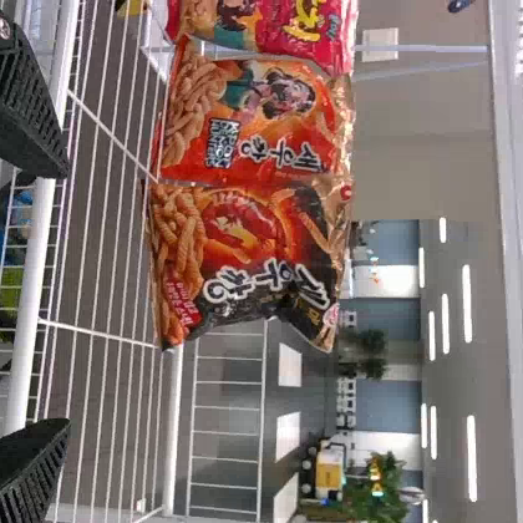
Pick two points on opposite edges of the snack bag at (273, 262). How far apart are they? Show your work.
Actual span ≈ 17.5 cm
Edge pixels: (154, 259), (342, 265)
Apparent span = √((342 − 154)² + (265 − 259)²) = 188 px
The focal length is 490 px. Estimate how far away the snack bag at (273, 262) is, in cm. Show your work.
Distance from the camera = focal length × actual span / apparent span = 490 × 17.5 / 188 = 45.6 cm
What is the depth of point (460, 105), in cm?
158.3
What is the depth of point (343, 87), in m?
0.55
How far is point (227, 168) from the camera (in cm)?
51.6
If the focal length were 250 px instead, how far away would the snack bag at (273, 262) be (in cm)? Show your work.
Distance from the camera = focal length × actual span / apparent span = 250 × 17.5 / 188 = 23.3 cm
